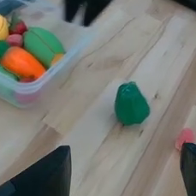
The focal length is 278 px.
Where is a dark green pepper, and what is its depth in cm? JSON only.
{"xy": [132, 105], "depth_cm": 36.5}
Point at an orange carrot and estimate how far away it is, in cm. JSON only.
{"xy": [21, 62], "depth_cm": 37.8}
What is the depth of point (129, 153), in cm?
36.7
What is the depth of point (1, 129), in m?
0.35
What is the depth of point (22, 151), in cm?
33.6
